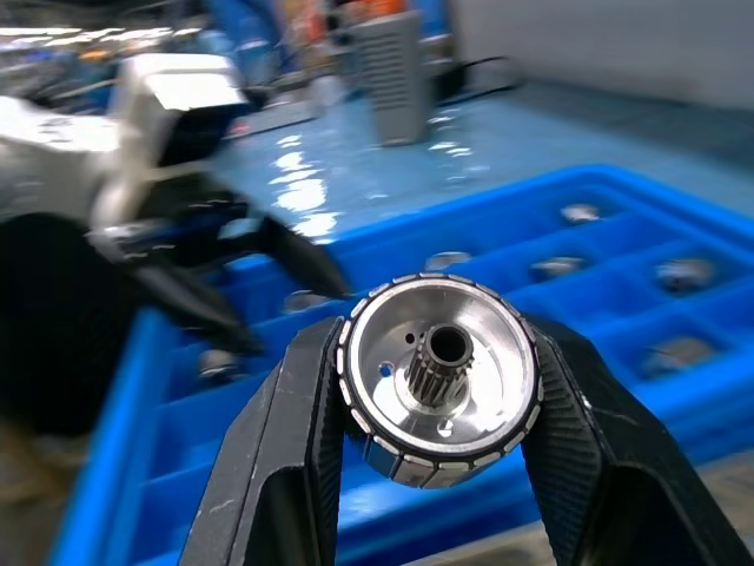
[request] Looking at the picture, what's the actual width of the metal roller at pixel <436, 360> in centimeters? Format: JSON
[reply] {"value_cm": 3.2}
[request] Camera-to-metal roller at pixel <436, 360> range in centimeters? Format: JSON
[reply] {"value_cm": 7.1}
